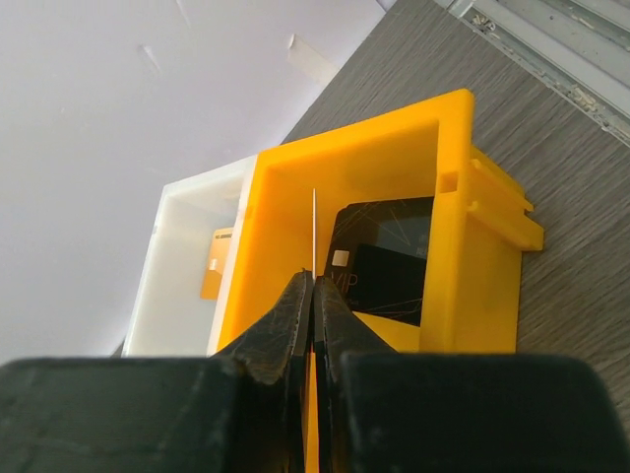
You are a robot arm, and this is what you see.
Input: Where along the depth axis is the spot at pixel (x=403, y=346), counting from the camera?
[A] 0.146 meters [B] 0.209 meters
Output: [B]
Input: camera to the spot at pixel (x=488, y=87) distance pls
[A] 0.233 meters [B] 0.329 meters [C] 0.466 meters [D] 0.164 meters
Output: [A]
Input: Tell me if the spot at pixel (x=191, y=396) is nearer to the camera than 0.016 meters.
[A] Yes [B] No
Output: [B]
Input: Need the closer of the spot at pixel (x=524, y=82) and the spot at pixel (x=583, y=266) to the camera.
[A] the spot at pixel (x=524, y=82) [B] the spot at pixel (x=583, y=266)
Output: [B]
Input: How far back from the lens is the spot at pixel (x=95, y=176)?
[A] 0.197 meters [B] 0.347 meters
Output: [B]
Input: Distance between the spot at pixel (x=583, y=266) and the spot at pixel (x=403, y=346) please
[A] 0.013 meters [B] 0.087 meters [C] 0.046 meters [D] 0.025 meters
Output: [B]
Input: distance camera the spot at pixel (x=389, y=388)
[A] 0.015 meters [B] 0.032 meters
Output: [B]
